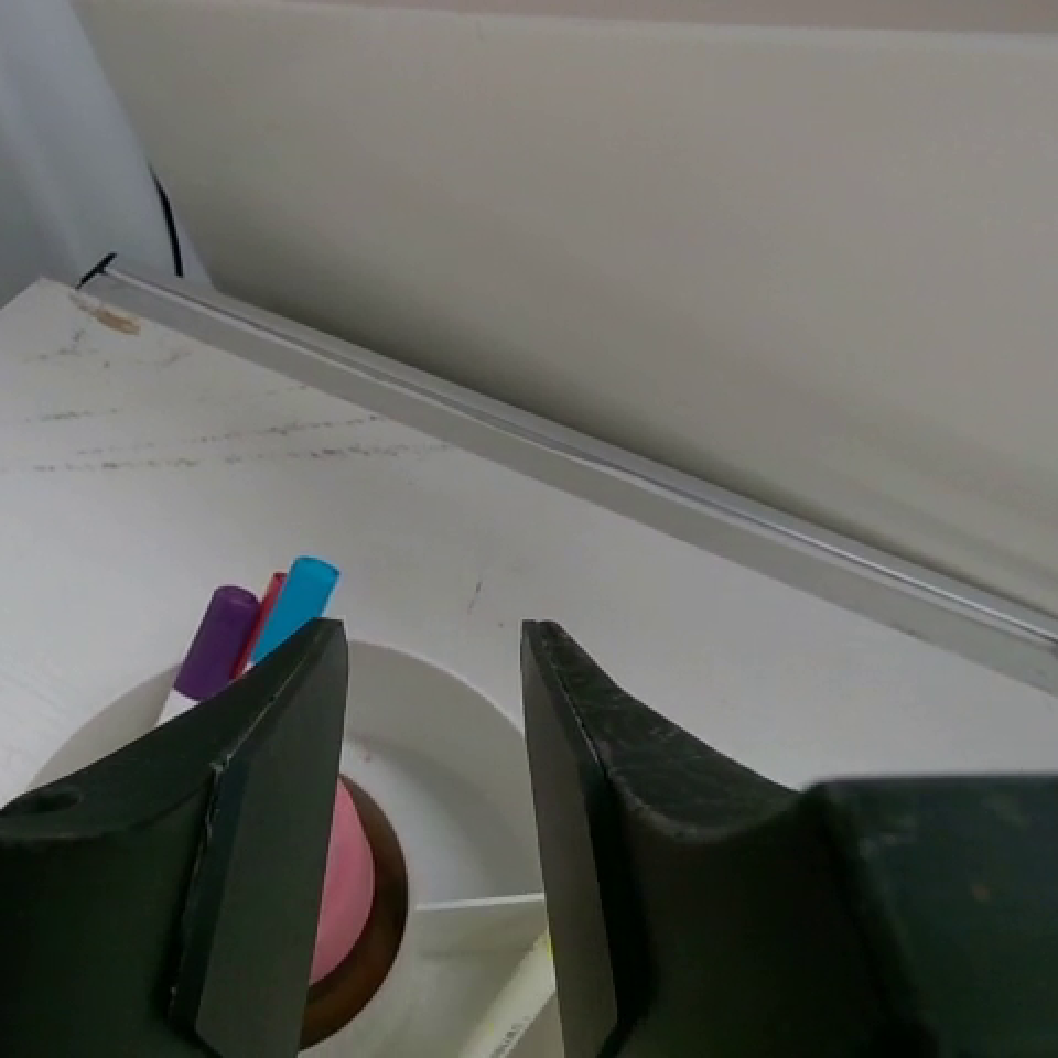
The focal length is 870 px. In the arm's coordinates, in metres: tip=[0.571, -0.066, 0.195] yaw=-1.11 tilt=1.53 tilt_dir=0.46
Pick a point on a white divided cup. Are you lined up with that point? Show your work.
White divided cup: pixel (459, 737)
Spot straight below the gripper: (420, 899)
Offset right in the image ≈ 0.009 m
Offset up in the image ≈ 0.026 m
Image right, in the arm's axes = (cos(yaw), sin(yaw)) = (cos(-1.11), sin(-1.11)) = (0.445, -0.896)
Image up, in the arm's axes = (-sin(yaw), cos(yaw)) = (0.896, 0.445)
Move = offset right × image right + offset up × image up = 0.009 × (0.445, -0.896) + 0.026 × (0.896, 0.445) = (0.027, 0.004) m
Target = tip + move = (0.571, -0.066) + (0.027, 0.004) = (0.598, -0.062) m
Distance to move = √(0.027² + 0.004²) = 0.027 m
Lined up (within 0.02 m)? 0.027 ≥ 0.02, so no
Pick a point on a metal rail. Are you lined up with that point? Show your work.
Metal rail: pixel (635, 468)
Spot straight below the gripper: (420, 899)
Offset right in the image ≈ 0.096 m
Offset up in the image ≈ 0.195 m
Image right, in the arm's axes = (cos(yaw), sin(yaw)) = (cos(-1.11), sin(-1.11)) = (0.445, -0.896)
Image up, in the arm's axes = (-sin(yaw), cos(yaw)) = (0.896, 0.445)
Move = offset right × image right + offset up × image up = 0.096 × (0.445, -0.896) + 0.195 × (0.896, 0.445) = (0.217, 0.001) m
Target = tip + move = (0.571, -0.066) + (0.217, 0.001) = (0.788, -0.065) m
Distance to move = √(0.217² + 0.001²) = 0.217 m
Lined up (within 0.02 m)? 0.217 ≥ 0.02, so no
